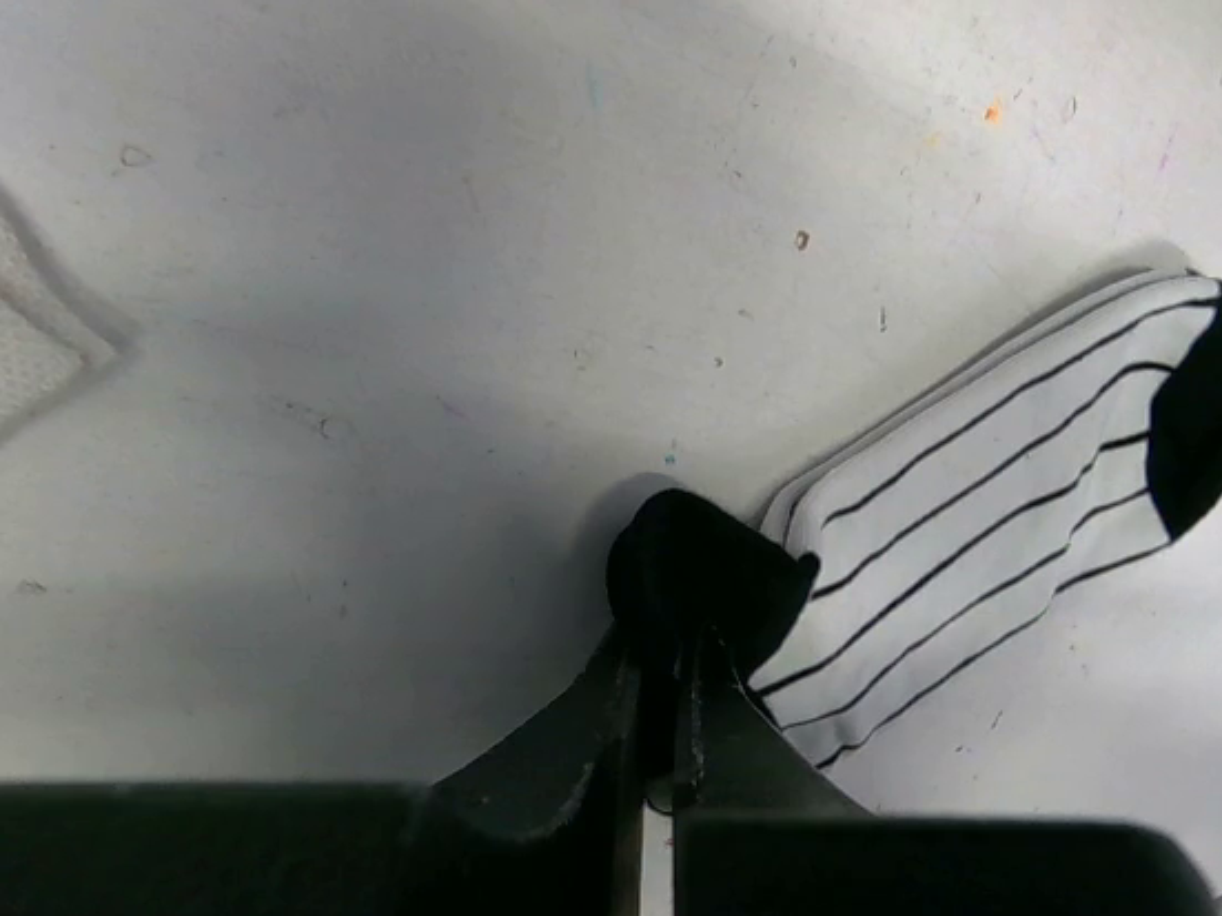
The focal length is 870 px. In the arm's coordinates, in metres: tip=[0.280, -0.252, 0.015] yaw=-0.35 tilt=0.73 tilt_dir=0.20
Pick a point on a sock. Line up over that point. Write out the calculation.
Sock: pixel (1052, 466)
Spot straight below the gripper: (650, 622)
Offset right in the image ≈ 0.097 m
Offset up in the image ≈ 0.008 m
Image right, in the arm's axes = (cos(yaw), sin(yaw)) = (cos(-0.35), sin(-0.35)) = (0.939, -0.343)
Image up, in the arm's axes = (-sin(yaw), cos(yaw)) = (0.343, 0.939)
Move = offset right × image right + offset up × image up = 0.097 × (0.939, -0.343) + 0.008 × (0.343, 0.939) = (0.094, -0.026) m
Goal = tip + move = (0.280, -0.252) + (0.094, -0.026) = (0.374, -0.278) m
Distance to move = √(0.094² + (-0.026)²) = 0.098 m
Lined up already (within 0.02 m)? 0.098 ≥ 0.02, so no
